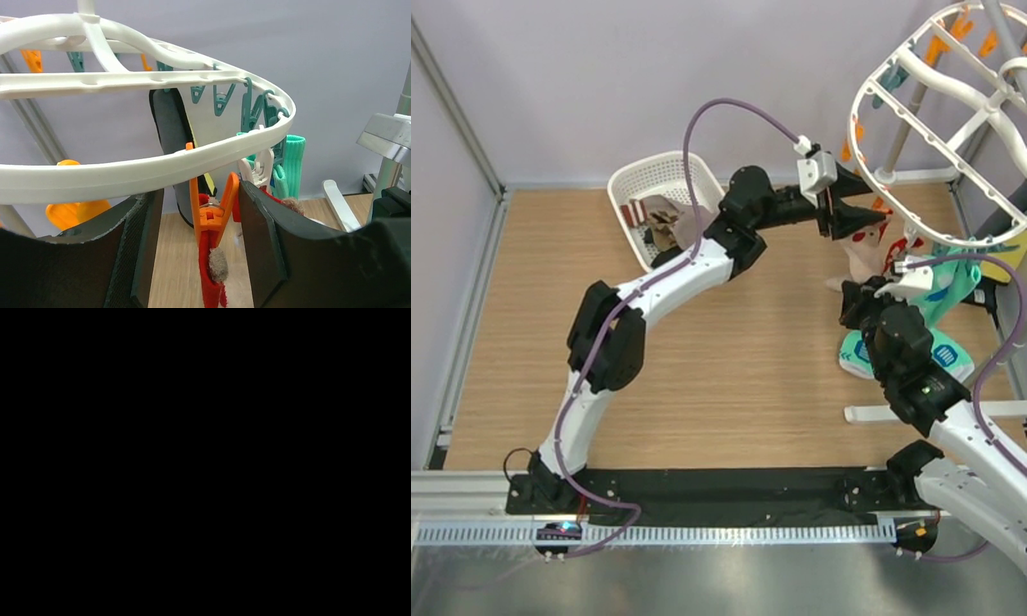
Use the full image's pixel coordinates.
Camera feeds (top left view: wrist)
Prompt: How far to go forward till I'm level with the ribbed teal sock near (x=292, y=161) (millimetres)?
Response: 112

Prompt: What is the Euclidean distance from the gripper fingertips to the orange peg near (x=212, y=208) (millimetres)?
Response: 19

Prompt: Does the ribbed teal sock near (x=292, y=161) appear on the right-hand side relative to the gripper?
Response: Yep

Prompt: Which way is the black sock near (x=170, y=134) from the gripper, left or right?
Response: left

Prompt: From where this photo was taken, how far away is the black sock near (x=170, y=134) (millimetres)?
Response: 461

